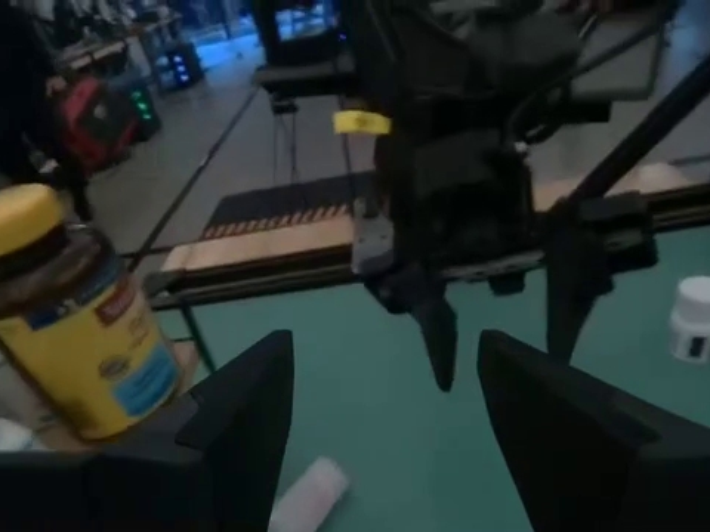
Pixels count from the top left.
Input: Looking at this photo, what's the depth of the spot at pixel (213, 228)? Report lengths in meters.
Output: Looks like 2.694 meters.
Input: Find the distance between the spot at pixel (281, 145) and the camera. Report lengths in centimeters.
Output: Its depth is about 357.4 centimeters.
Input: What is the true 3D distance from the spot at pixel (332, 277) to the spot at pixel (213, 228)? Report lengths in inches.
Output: ~88.7 inches
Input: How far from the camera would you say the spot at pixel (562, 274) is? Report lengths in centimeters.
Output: Roughly 26.7 centimeters from the viewpoint.
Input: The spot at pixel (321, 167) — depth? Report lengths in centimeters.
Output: 308.0 centimeters.
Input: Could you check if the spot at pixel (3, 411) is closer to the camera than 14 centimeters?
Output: Nope
